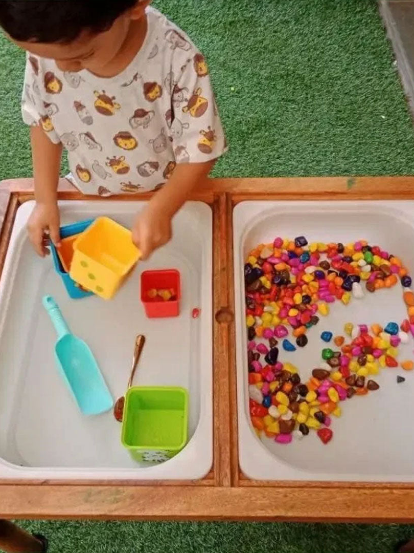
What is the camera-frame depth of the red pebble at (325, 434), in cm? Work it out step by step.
Edges: (325, 427), (325, 444)
Physical size across the view ≈ 2.6 cm
Size in pixels = 444 - 427 = 17 px
Focal length ≈ 560 px
Distance = focal length · physical size / size in pixels = 560 · 2.6 / 17 = 85.6 cm
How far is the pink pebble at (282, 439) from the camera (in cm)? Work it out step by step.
Edges: (274, 439), (292, 439)
Physical size across the view ≈ 2.7 cm
Size in pixels = 292 - 274 = 18 px
Distance = focal length · physical size / size in pixels = 560 · 2.7 / 18 = 84.0 cm
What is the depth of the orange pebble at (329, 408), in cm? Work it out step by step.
Edges: (319, 408), (339, 408)
Physical size across the view ≈ 3.1 cm
Size in pixels = 339 - 319 = 20 px
Distance = focal length · physical size / size in pixels = 560 · 3.1 / 20 = 86.8 cm
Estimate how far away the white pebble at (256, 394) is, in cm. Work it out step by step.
Edges: (255, 385), (256, 401)
Physical size across the view ≈ 2.6 cm
Size in pixels = √((256 - 255)² + (401 - 385)²) = 16 px
Distance = focal length · physical size / size in pixels = 560 · 2.6 / 16 = 91.0 cm
